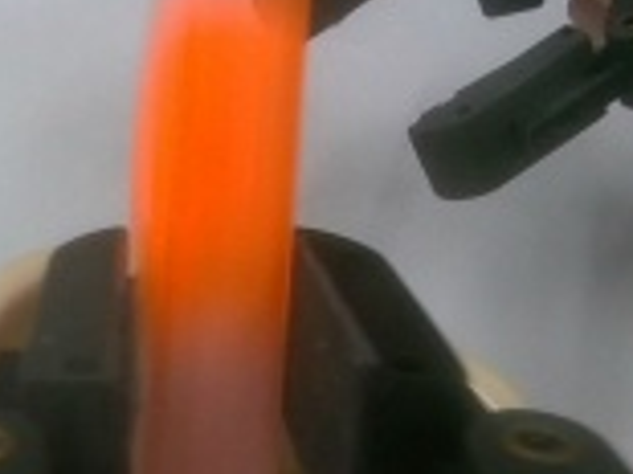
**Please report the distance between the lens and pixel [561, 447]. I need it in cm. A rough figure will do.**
Roughly 8 cm.

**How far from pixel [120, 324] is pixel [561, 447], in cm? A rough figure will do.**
Roughly 4 cm.

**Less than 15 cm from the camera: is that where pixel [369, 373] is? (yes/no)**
Yes.

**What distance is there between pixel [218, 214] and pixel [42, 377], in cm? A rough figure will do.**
Roughly 3 cm.

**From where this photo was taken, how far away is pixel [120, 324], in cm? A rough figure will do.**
Roughly 9 cm.

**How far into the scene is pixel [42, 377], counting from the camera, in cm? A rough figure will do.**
Roughly 7 cm.

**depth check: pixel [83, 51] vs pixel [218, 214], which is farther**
Pixel [83, 51].

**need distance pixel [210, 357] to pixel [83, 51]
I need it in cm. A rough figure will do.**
Roughly 32 cm.

